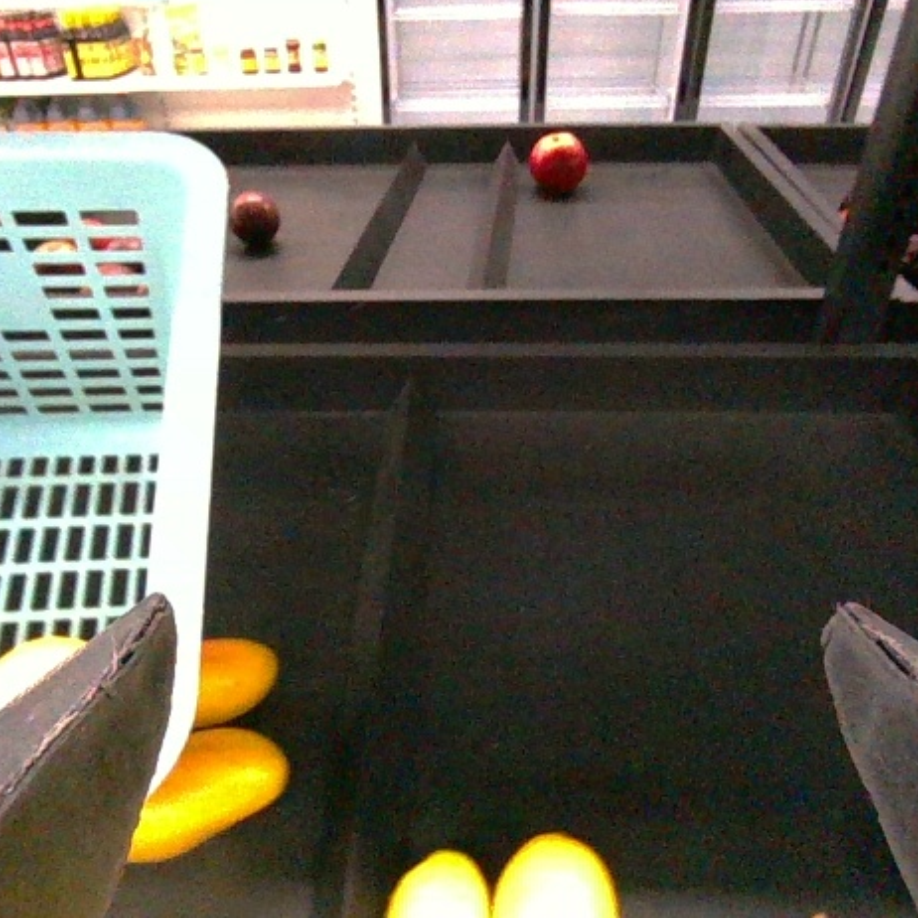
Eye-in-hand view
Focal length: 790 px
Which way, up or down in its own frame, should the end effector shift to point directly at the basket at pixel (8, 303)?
Move down.

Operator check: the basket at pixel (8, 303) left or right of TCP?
Left, no doubt.

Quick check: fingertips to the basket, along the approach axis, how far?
I'd say 0.314 meters.

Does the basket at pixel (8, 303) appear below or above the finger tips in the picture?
The basket at pixel (8, 303) appears above the finger tips in the picture.

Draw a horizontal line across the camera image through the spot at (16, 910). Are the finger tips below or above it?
The finger tips appear above the spot at (16, 910) in the camera image.

